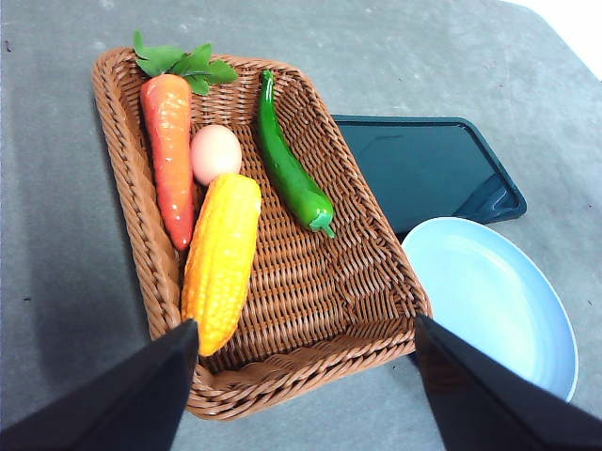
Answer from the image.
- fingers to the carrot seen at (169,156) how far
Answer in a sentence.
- Measured from the fingertips, the carrot seen at (169,156) is 24.9 cm away.
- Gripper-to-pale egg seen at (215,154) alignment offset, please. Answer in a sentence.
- In the wrist camera view, aligning the jaws with the pale egg seen at (215,154) takes a move of 7.6 cm to the left and 0.3 cm up.
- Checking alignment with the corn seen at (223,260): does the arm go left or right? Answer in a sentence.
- With respect to the fingers, the corn seen at (223,260) is located on the left.
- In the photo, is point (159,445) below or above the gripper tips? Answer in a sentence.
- Point (159,445) appears below the gripper tips in the photo.
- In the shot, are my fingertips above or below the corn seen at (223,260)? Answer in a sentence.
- In the shot, the fingertips are below the corn seen at (223,260).
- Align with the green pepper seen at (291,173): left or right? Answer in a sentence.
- Horizontally, the green pepper seen at (291,173) is offset from the gripper to the left.
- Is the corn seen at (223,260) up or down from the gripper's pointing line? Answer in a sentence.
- In the gripper frame, pointing straight at the corn seen at (223,260) requires the gripper to move down.
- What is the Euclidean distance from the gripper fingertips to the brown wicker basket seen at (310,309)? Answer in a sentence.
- Right now, the brown wicker basket seen at (310,309) is 23.1 cm from the gripper tips.
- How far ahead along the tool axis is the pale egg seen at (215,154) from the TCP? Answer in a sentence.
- Counting only the direction the gripper points, the pale egg seen at (215,154) is ahead of the jaw tips by 24.3 cm.
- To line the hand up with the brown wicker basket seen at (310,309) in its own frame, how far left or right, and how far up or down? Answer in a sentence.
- In the gripper's own frame, pointing the fingers straight at the brown wicker basket seen at (310,309) calls for a shift of 0.1 cm to the right and 11.6 cm down.
